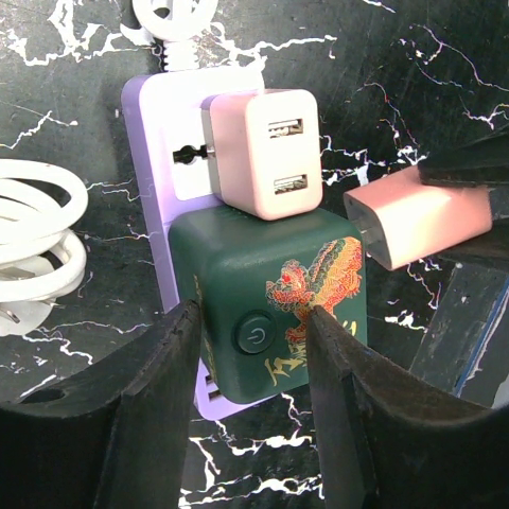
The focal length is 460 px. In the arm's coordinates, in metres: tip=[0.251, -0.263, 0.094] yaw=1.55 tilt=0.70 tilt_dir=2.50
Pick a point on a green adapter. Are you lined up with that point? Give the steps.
Green adapter: at (260, 269)
Where the gripper would land if lowered straight down: (249, 313)
Offset right in the image ≈ 0.000 m
Offset up in the image ≈ 0.017 m
Image right, in the arm's axes = (cos(yaw), sin(yaw)) = (cos(1.55), sin(1.55)) = (0.021, 1.000)
Image up, in the arm's axes = (-sin(yaw), cos(yaw)) = (-1.000, 0.021)
Move = offset right × image right + offset up × image up = 0.000 × (0.021, 1.000) + 0.017 × (-1.000, 0.021) = (-0.017, 0.000) m
New position = tip + move = (0.251, -0.263) + (-0.017, 0.000) = (0.234, -0.263) m
Length of the move = √((-0.017)² + 0.000²) = 0.017 m
Lined up (within 0.02 m)? 0.017 < 0.02, so yes
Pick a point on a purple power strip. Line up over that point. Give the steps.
Purple power strip: at (163, 98)
Where the gripper would land if lowered straight down: (249, 313)
Offset right in the image ≈ -0.011 m
Offset up in the image ≈ 0.066 m
Image right, in the arm's axes = (cos(yaw), sin(yaw)) = (cos(1.55), sin(1.55)) = (0.021, 1.000)
Image up, in the arm's axes = (-sin(yaw), cos(yaw)) = (-1.000, 0.021)
Move = offset right × image right + offset up × image up = -0.011 × (0.021, 1.000) + 0.066 × (-1.000, 0.021) = (-0.066, -0.010) m
New position = tip + move = (0.251, -0.263) + (-0.066, -0.010) = (0.185, -0.273) m
Length of the move = √((-0.066)² + (-0.010)²) = 0.067 m
Lined up to begin with (within 0.02 m)? 0.067 ≥ 0.02, so no
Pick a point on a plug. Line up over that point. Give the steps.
Plug: at (263, 143)
Where the gripper would land if lowered straight down: (249, 313)
Offset right in the image ≈ 0.008 m
Offset up in the image ≈ 0.052 m
Image right, in the arm's axes = (cos(yaw), sin(yaw)) = (cos(1.55), sin(1.55)) = (0.021, 1.000)
Image up, in the arm's axes = (-sin(yaw), cos(yaw)) = (-1.000, 0.021)
Move = offset right × image right + offset up × image up = 0.008 × (0.021, 1.000) + 0.052 × (-1.000, 0.021) = (-0.052, 0.009) m
New position = tip + move = (0.251, -0.263) + (-0.052, 0.009) = (0.199, -0.254) m
Length of the move = √((-0.052)² + 0.009²) = 0.053 m
Lined up to begin with (within 0.02 m)? 0.053 ≥ 0.02, so no
